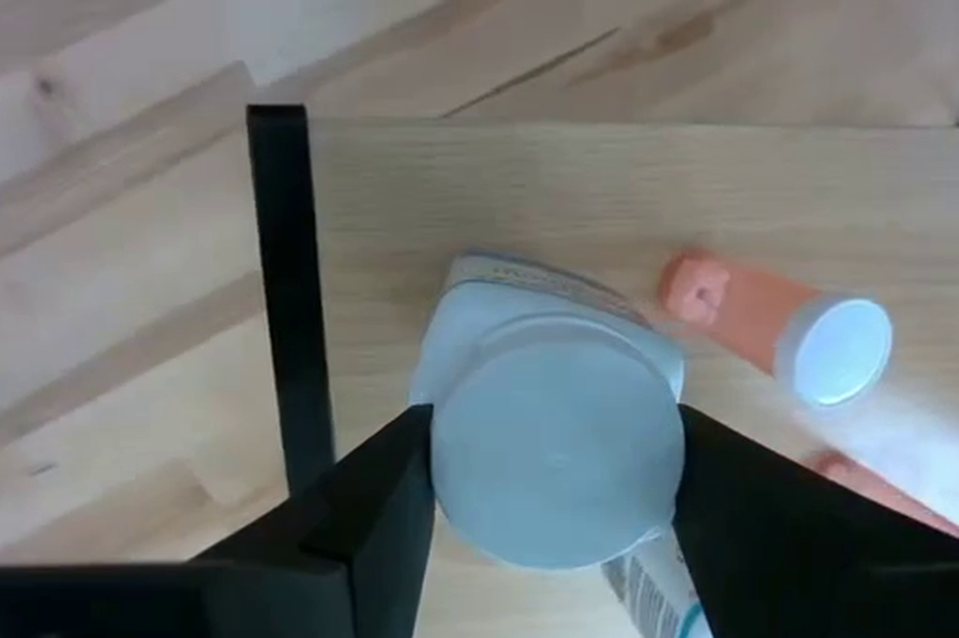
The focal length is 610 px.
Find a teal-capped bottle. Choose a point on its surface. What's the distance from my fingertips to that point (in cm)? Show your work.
Where the fingertips would meet: pixel (564, 436), depth: about 10.9 cm
Teal-capped bottle: pixel (554, 436), depth: about 9.2 cm
Ahead = object depth - fingertip depth = 9.2 - 10.9 = -1.7 cm
Right of the fingertips: about -0.3 cm
Down from the fingertips: about -0.3 cm
Straight-line distance = sqrt(ahead^2 + right^2 + down^2) = sqrt((-1.7)^2 + (-0.3)^2 + (-0.3)^2) = 1.8 cm
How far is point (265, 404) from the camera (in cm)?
33.1
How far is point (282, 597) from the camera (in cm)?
4.4
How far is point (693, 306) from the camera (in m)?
0.184
